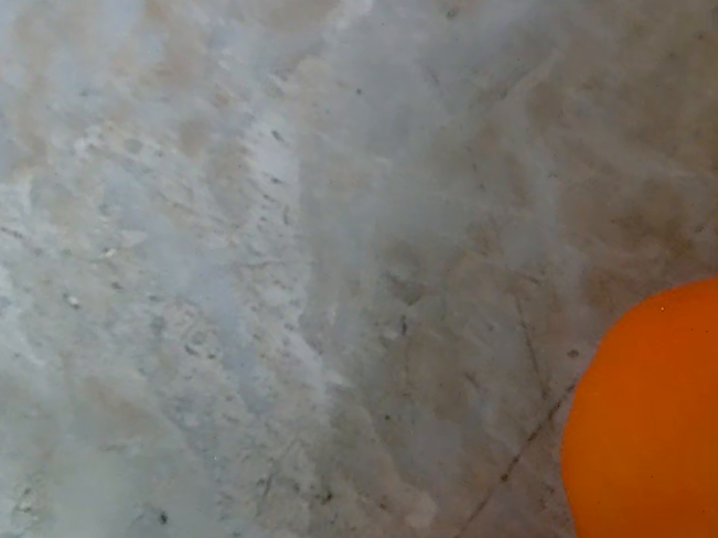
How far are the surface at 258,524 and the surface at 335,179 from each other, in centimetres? Around 4.8 centimetres, point to point.
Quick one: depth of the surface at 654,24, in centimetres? That's 8.7 centimetres.
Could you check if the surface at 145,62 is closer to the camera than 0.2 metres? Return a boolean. True
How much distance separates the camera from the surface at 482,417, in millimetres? The camera is 101 millimetres from the surface at 482,417.
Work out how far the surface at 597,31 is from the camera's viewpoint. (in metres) The camera is 0.089 metres from the surface at 597,31.
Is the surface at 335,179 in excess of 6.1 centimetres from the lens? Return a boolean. True
